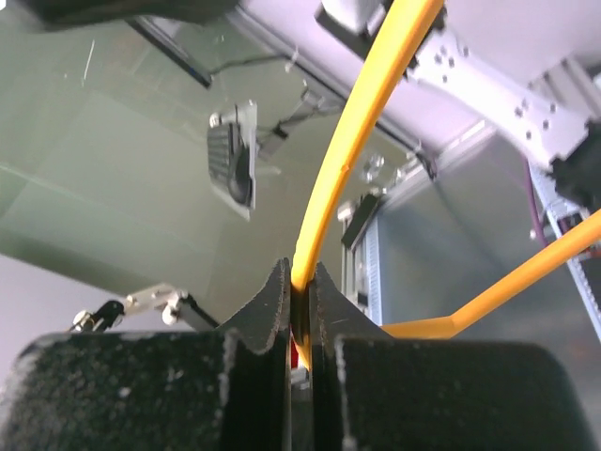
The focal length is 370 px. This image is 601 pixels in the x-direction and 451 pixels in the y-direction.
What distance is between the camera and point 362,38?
428 millimetres

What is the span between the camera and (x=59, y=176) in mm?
1118

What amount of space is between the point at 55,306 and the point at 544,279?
1.684m

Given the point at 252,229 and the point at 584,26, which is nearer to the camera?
the point at 584,26

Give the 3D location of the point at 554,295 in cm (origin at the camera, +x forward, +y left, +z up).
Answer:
(47.6, -32.8, -8.9)

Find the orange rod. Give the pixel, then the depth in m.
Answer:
[362, 132], 0.082 m

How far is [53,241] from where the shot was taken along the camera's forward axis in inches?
56.36

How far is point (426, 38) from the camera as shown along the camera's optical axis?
40.3 cm

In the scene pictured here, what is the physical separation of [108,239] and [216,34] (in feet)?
3.406

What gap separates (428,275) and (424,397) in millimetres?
684

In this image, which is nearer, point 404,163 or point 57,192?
point 404,163

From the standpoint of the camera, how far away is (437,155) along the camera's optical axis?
0.797 metres

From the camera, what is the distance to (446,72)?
1.331ft

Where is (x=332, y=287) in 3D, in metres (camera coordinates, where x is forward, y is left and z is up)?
(0.111, -0.009, -0.018)

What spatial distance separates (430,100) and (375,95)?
0.700m

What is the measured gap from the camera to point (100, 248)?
1.451 m

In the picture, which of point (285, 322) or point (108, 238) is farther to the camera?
point (108, 238)

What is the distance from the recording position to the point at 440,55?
0.402 metres
